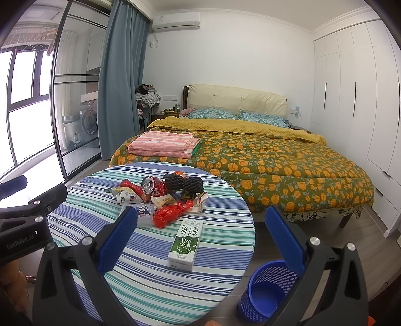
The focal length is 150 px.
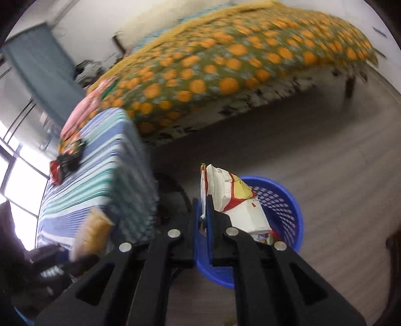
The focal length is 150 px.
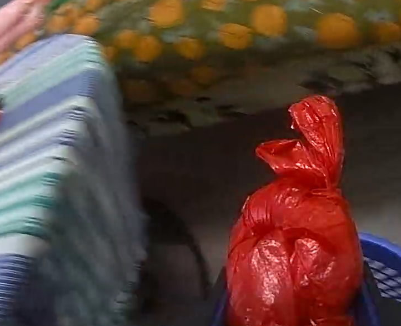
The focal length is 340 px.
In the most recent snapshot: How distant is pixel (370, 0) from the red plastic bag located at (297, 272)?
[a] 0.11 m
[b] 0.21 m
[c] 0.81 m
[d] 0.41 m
[d] 0.41 m
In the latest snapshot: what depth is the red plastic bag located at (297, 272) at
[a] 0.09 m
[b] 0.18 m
[a] 0.09 m
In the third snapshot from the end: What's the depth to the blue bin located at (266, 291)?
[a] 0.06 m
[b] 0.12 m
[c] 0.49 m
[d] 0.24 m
[c] 0.49 m
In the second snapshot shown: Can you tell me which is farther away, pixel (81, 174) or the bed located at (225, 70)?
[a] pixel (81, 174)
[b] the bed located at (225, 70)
[b] the bed located at (225, 70)
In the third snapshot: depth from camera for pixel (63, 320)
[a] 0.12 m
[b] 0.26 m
[b] 0.26 m
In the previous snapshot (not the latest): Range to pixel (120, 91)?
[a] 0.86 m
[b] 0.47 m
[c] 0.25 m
[b] 0.47 m
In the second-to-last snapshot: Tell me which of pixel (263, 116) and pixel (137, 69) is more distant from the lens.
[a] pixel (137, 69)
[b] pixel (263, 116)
[b] pixel (263, 116)
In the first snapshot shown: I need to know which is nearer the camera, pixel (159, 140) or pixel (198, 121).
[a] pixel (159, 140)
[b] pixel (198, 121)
[a] pixel (159, 140)
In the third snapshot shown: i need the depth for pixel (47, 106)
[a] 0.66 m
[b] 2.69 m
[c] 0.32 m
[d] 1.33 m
[c] 0.32 m
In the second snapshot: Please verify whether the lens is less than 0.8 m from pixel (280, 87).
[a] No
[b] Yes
[b] Yes
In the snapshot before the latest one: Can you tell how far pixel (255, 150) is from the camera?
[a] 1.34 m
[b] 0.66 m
[b] 0.66 m
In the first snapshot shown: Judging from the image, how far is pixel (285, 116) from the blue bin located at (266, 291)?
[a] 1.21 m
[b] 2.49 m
[b] 2.49 m
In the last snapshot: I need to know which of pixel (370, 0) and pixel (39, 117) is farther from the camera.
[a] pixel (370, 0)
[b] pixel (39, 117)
[a] pixel (370, 0)
